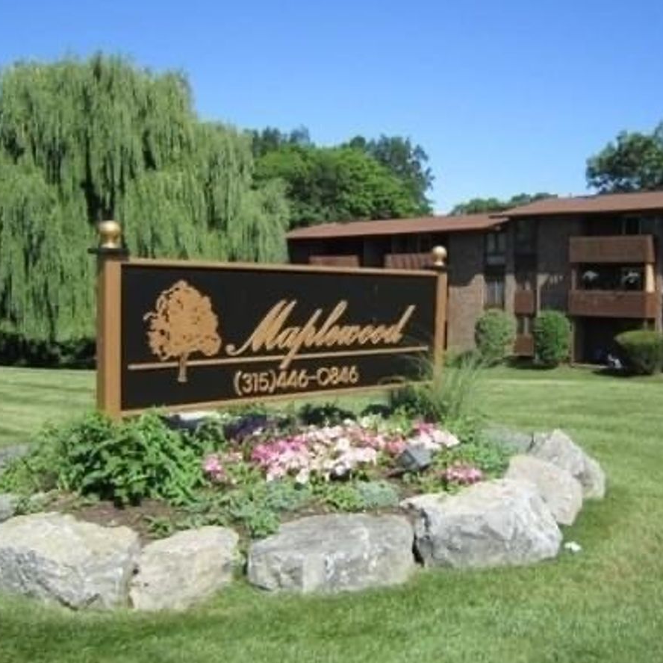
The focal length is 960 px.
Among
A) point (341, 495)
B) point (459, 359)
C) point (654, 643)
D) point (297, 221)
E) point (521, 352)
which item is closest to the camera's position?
point (654, 643)

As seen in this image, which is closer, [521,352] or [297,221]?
[521,352]

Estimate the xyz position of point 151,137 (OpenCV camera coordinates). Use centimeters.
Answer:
(-460, -494, 2450)

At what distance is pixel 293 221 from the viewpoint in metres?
67.9

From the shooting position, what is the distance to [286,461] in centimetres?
633

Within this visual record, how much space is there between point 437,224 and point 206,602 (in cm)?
3908

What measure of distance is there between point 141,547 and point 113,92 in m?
20.6

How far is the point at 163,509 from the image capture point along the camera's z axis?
574 cm

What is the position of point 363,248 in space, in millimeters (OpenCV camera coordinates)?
(1546, -3965, 45903)

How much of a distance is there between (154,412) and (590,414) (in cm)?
707

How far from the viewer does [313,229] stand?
50.0m

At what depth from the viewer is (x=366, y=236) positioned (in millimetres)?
45241

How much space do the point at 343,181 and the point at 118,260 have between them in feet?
220

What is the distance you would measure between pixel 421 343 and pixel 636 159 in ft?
217

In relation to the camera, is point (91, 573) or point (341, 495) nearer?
point (91, 573)

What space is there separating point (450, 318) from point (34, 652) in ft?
130

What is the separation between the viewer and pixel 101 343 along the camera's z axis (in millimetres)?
6028

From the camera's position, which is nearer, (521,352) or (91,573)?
(91,573)

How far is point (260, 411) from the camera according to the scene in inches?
314

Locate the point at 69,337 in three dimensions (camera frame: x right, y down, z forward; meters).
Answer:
(-6.43, 0.15, 23.59)

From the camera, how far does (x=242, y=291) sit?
22.4ft

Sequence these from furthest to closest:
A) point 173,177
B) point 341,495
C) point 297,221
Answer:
point 297,221
point 173,177
point 341,495

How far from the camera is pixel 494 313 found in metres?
39.4
